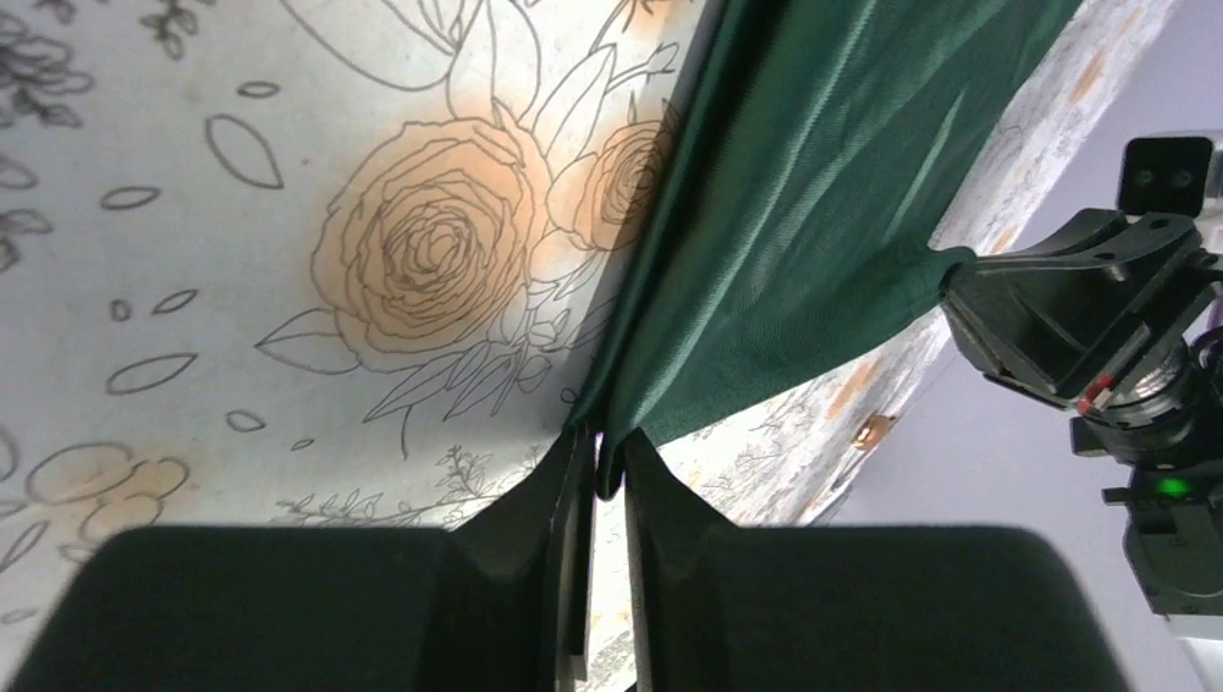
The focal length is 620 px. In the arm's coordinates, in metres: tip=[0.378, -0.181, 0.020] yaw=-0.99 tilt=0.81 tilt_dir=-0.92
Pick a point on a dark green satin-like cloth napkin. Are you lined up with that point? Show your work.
Dark green satin-like cloth napkin: at (851, 97)
Where the gripper would land if it went straight down: (605, 430)
Error right in the picture ≈ 0.092 m
Error up in the picture ≈ 0.051 m
Picture right, in the arm's axes = (cos(yaw), sin(yaw)) = (cos(-0.99), sin(-0.99)) = (0.549, -0.836)
Picture up, in the arm's axes = (-sin(yaw), cos(yaw)) = (0.836, 0.549)
Move = error right · picture right + error up · picture up = 0.092 · (0.549, -0.836) + 0.051 · (0.836, 0.549) = (0.093, -0.049) m
New position = tip + move = (0.378, -0.181) + (0.093, -0.049) = (0.471, -0.230) m
Distance to move = √(0.093² + (-0.049)²) = 0.105 m
Lined up (within 0.02 m)? 0.105 ≥ 0.02, so no
